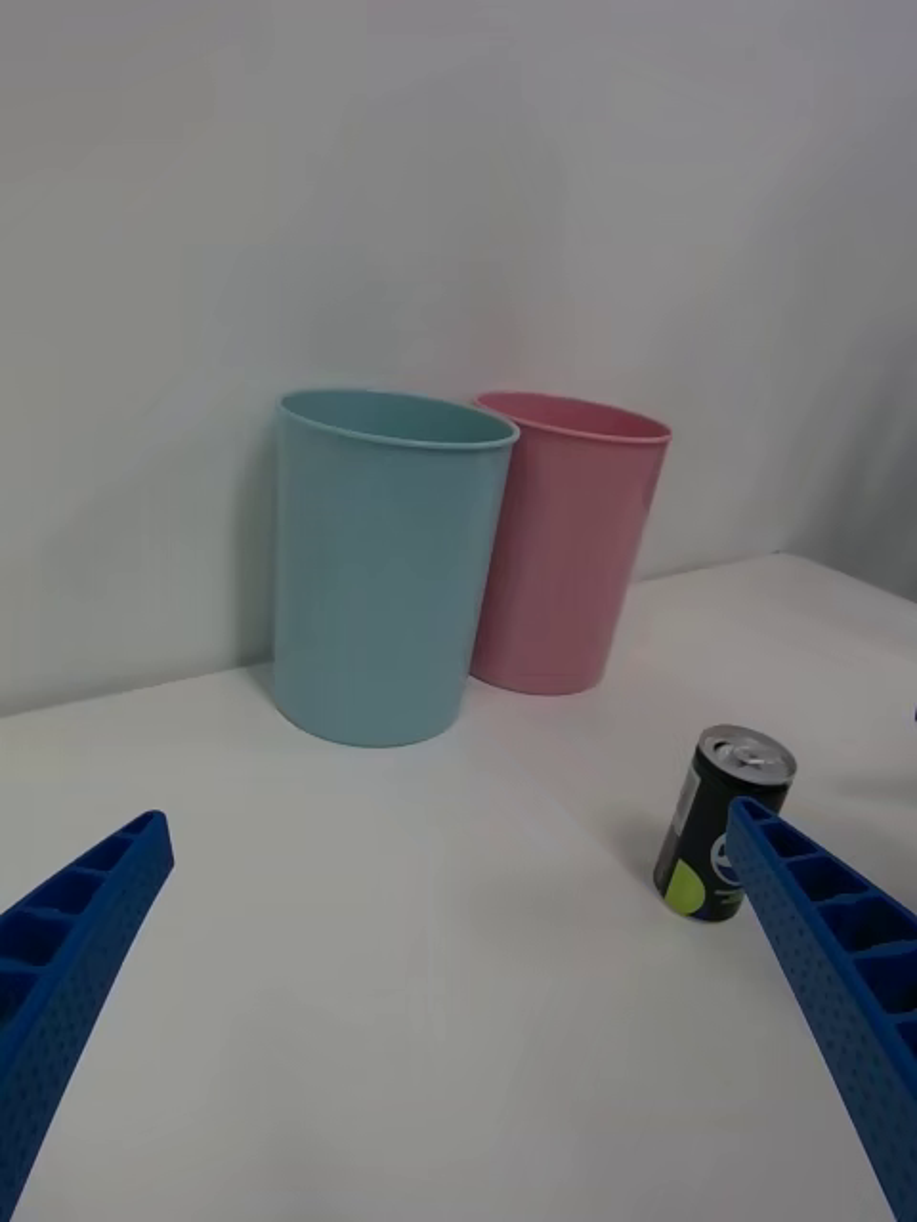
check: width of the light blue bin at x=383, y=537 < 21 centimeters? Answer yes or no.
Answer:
yes
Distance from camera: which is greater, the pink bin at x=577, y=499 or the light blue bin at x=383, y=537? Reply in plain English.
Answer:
Checking the pink bin at x=577, y=499 against the light blue bin at x=383, y=537, the farther from the camera turns out to be the pink bin.
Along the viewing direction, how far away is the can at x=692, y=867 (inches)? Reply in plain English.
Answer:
The can at x=692, y=867 sits 16.2 inches from the camera.
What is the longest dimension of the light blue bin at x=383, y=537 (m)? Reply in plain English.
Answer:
The longest visible dimension of the light blue bin at x=383, y=537 is 0.266 meters.
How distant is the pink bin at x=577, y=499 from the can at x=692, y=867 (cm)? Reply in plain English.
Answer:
A string stretched from the can at x=692, y=867 to the pink bin at x=577, y=499 would measure 26.9 centimeters.
